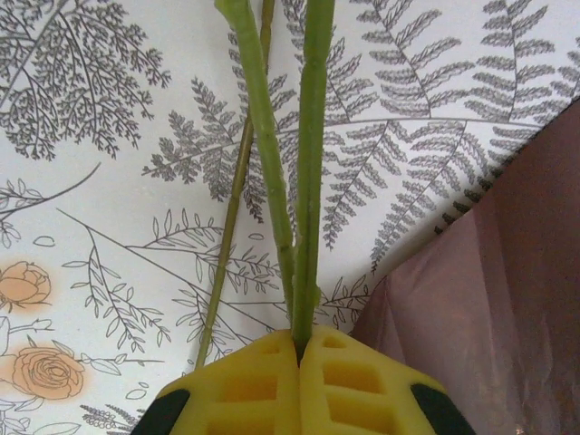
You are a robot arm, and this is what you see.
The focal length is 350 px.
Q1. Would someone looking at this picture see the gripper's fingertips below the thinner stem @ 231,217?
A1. Yes.

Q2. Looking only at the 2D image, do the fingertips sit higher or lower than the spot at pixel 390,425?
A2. Higher.

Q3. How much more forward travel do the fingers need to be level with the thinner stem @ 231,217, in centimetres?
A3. Roughly 3.6 centimetres.

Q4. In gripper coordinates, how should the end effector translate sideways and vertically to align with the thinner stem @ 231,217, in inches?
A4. 0.9 inches left, 0.8 inches up.

